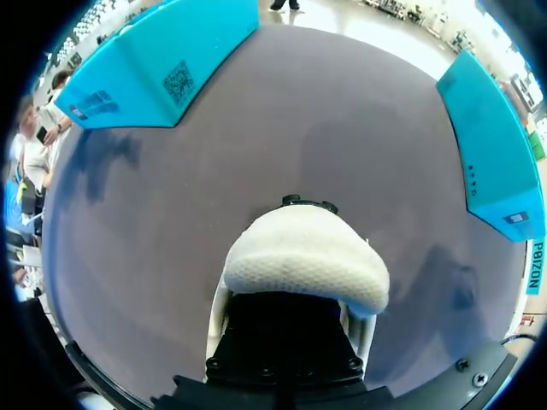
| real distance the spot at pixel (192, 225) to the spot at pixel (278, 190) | 9 cm |
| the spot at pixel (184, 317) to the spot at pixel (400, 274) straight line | 22 cm |
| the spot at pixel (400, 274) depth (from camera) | 15 cm |
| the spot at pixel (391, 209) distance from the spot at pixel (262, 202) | 13 cm |
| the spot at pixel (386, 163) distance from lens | 17 cm |
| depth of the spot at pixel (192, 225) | 15 cm |
